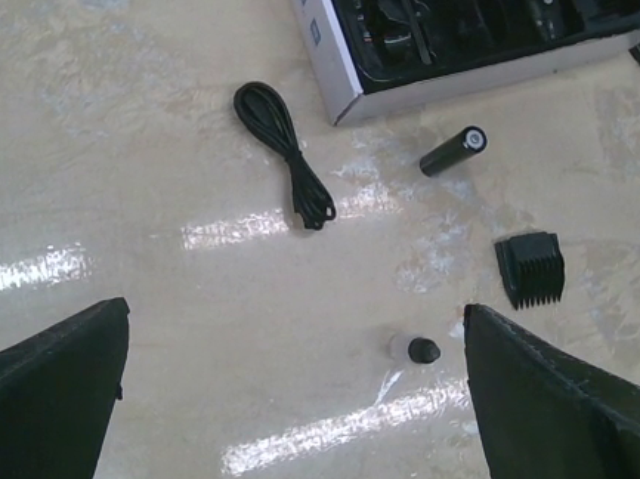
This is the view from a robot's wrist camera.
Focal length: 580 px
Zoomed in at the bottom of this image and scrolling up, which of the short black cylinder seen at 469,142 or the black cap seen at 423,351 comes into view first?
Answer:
the black cap
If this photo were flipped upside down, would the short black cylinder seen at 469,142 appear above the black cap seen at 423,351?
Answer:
no
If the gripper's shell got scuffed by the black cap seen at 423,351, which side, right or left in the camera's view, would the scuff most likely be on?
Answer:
right
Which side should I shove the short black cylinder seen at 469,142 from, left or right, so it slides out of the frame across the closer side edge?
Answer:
left
